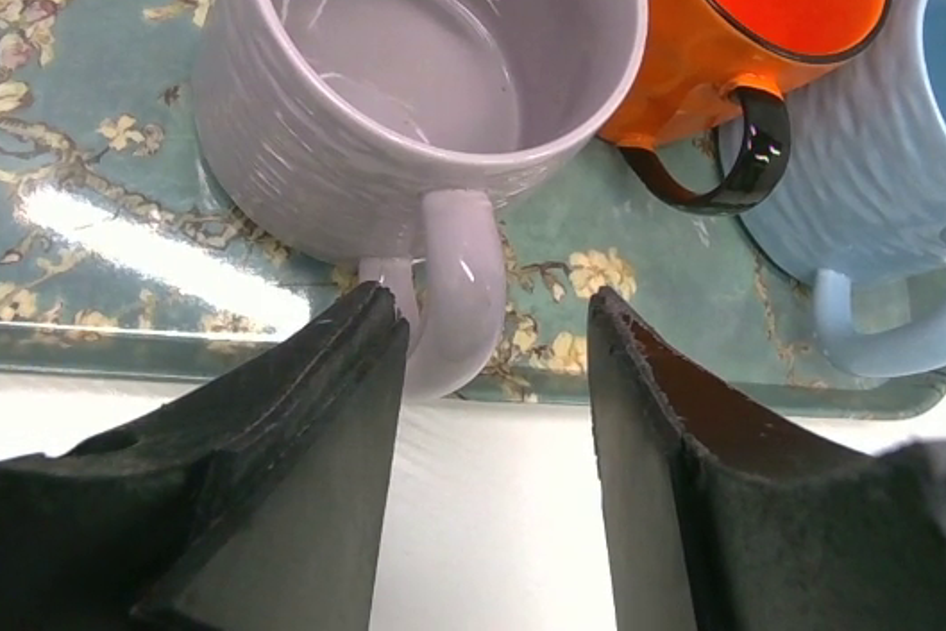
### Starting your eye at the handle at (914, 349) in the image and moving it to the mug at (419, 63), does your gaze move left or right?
Left

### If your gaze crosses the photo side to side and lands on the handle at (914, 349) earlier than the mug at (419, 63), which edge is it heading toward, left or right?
Left

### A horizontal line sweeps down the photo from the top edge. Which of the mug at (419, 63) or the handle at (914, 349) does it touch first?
The mug

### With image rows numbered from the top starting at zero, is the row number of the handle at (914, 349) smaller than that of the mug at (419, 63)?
No

